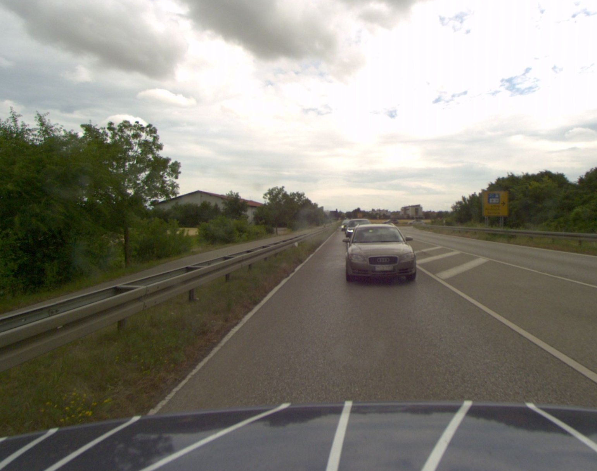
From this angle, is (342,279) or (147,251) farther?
(147,251)

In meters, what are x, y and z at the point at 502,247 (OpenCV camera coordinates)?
(10.91, 0.64, 17.27)

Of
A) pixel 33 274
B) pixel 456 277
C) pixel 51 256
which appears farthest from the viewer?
pixel 51 256

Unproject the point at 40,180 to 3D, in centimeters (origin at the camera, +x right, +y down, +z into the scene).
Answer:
(-618, -138, 972)

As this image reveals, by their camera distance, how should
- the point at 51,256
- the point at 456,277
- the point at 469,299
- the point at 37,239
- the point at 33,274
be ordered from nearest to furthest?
the point at 469,299
the point at 456,277
the point at 37,239
the point at 33,274
the point at 51,256

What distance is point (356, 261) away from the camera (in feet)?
27.7

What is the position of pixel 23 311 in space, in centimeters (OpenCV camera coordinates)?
(-534, 150, 799)

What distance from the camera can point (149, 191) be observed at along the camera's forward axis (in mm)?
15185

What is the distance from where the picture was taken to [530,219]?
33.4 metres

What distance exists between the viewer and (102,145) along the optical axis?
1285 centimetres

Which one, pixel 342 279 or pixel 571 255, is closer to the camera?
pixel 342 279

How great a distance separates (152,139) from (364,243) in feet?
34.5

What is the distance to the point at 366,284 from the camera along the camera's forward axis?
351 inches

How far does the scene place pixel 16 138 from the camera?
420 inches

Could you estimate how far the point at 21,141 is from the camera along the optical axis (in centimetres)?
1103

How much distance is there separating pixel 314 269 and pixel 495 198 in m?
20.8

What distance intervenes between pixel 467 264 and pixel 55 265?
12552 mm

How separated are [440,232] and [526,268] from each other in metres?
25.4

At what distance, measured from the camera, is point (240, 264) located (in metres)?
8.41

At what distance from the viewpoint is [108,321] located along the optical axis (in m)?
4.03

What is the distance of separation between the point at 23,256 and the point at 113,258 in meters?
2.46

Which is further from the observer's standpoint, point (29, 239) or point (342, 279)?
point (29, 239)

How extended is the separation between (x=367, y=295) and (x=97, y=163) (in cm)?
828
